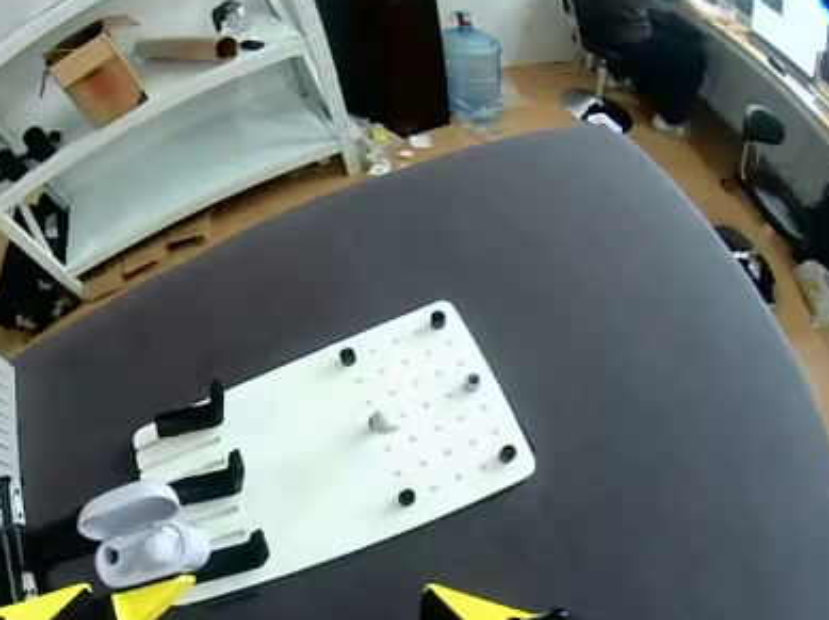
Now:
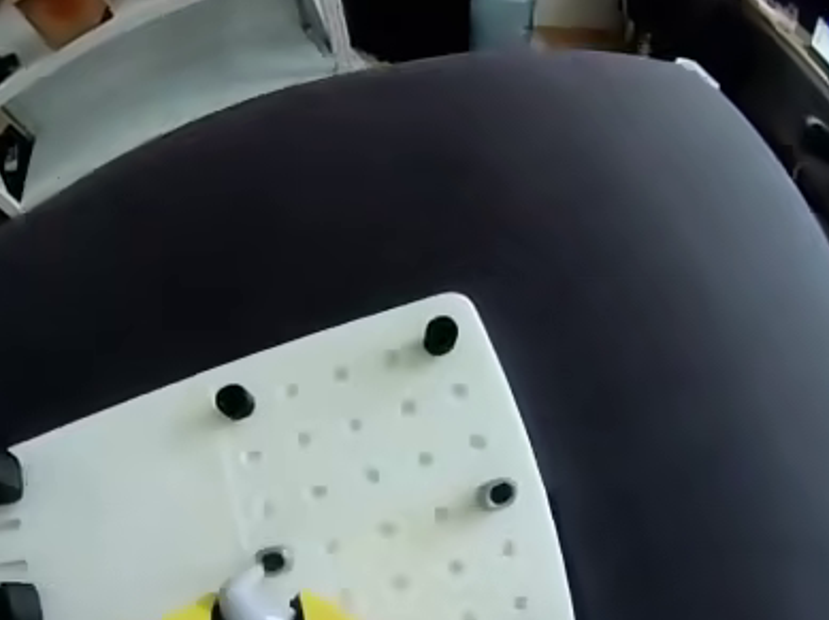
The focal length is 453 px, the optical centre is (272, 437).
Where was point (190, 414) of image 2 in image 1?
[325, 365]
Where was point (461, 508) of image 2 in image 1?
[457, 392]
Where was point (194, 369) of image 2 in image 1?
[320, 348]
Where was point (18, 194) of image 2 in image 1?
[62, 259]
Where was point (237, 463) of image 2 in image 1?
[351, 384]
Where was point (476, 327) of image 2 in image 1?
[454, 314]
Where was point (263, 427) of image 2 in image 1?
[361, 368]
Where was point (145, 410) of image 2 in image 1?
[298, 368]
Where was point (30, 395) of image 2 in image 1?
[215, 371]
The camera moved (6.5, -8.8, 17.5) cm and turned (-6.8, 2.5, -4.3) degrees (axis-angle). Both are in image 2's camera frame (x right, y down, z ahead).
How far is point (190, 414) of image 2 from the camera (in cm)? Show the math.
In image 1: (325, 365)
Lens distortion: small
Without the rotation = (325, 365) rotated by (6.8, -2.5, 4.3) degrees = (314, 313)
Parallax in x = 314 - 190 = 124 px
Pixels from centre = 314 - 272 = 42 px
Depth = (focal length * move right - pixels from centre * move ahead) / parallax = (453 * 6.5 - 42 * 17.5) / 124 = (2944.5 - 735) / 124 = 2209.5 / 124 = 17.8 cm
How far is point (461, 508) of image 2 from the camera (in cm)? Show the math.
In image 1: (457, 392)
Lens distortion: too large to triangulate
Depth ≈ 14.7 cm
